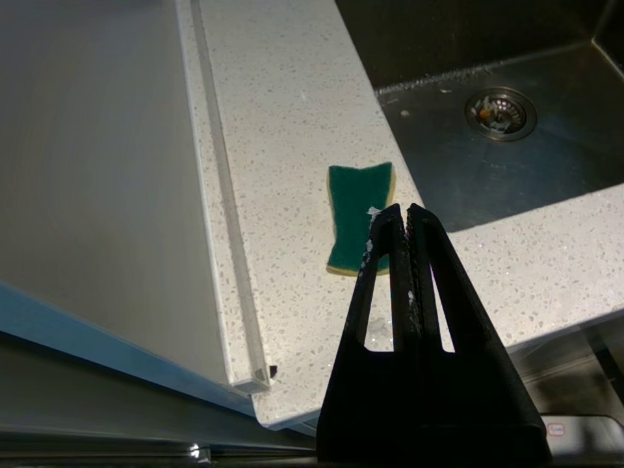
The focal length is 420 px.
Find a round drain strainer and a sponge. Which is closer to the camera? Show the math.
Round drain strainer: at (499, 108), depth ≈ 69.2 cm
Sponge: at (360, 187), depth ≈ 36.2 cm
Comparison: 36.2 < 69.2
Closer: sponge
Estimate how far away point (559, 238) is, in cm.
33.4
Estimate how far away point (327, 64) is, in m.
0.455
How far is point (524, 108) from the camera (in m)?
0.692
